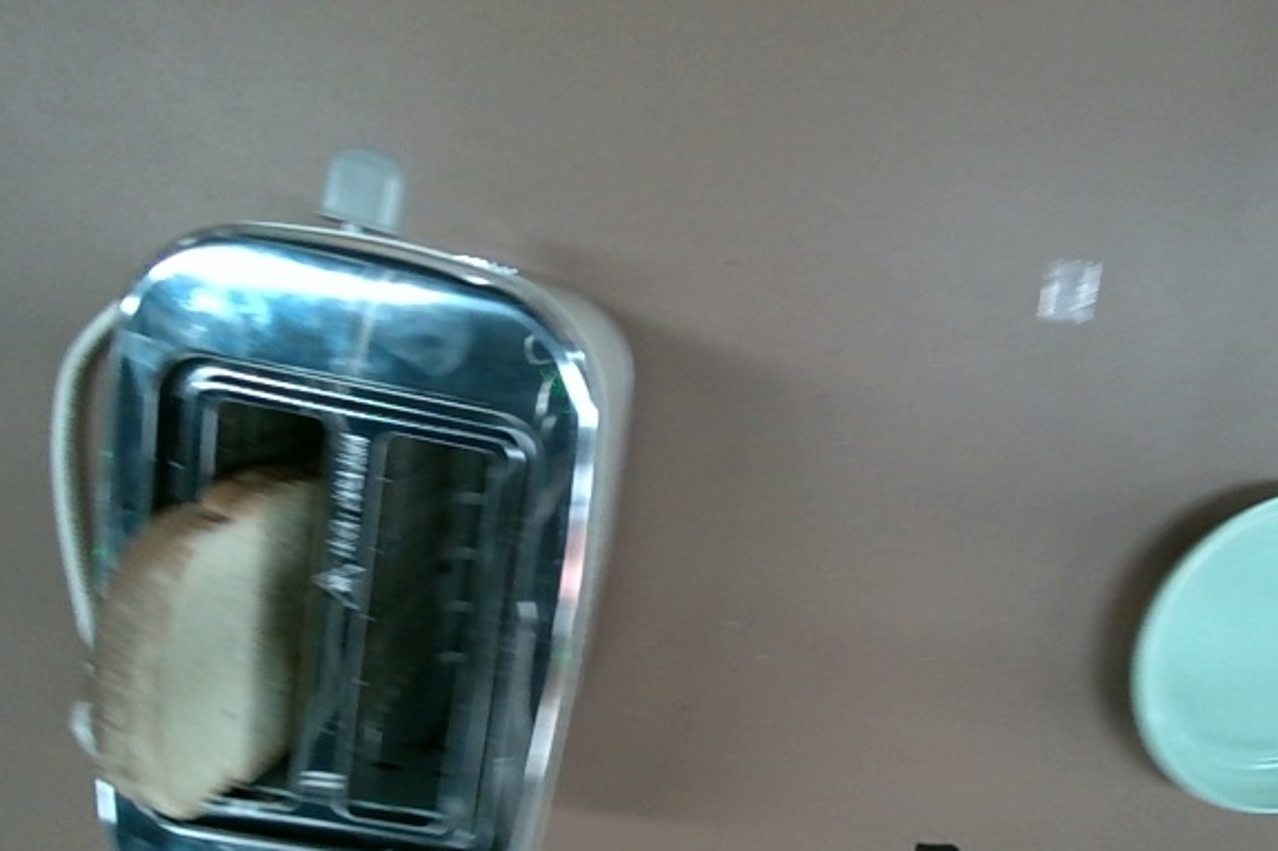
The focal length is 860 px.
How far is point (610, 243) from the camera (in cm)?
42.9
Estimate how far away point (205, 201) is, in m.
0.413
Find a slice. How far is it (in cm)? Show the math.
Location: (201, 627)
Endpoints: (178, 817), (218, 484)
Span in the image = sqrt((218 - 178)^2 + (817 - 484)^2) = 335 px
Real span ≈ 10.3 cm
Depth = focal length * real span / span in the image = 860 * 10.3 / 335 = 26.4 cm
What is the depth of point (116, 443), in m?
0.265
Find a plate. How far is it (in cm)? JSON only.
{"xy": [1276, 665], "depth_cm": 50.0}
